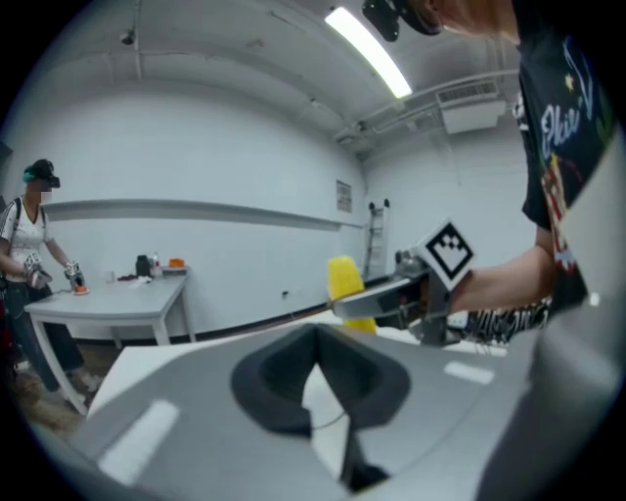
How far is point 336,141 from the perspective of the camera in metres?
2.425

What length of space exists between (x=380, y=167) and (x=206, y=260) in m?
3.406

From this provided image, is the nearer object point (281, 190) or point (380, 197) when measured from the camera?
point (281, 190)

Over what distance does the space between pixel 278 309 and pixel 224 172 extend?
6.024 feet

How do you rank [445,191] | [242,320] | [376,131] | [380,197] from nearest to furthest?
[242,320], [445,191], [376,131], [380,197]

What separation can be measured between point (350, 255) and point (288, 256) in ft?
4.427

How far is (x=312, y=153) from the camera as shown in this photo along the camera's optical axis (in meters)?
2.104

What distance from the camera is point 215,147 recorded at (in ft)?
4.119

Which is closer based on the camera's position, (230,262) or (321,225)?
(230,262)

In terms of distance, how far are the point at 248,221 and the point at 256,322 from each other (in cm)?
128.0

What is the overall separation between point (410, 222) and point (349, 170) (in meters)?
1.536

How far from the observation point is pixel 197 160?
1.160m

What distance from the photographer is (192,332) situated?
3.887ft

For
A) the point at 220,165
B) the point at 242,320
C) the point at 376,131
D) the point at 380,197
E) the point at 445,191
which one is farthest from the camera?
the point at 380,197

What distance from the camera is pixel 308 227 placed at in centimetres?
220.7

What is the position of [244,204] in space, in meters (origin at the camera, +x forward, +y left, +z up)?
(1.530, 0.791, 0.521)

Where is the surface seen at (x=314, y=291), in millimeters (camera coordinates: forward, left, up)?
(2335, -1, -662)

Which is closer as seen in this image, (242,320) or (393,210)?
(242,320)

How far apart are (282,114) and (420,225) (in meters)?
2.846

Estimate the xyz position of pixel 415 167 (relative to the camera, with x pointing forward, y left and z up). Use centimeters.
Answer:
(217.8, -183.6, 150.5)

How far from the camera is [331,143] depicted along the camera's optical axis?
7.748 feet

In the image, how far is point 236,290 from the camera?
1.582m

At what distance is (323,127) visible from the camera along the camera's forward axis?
2151 millimetres
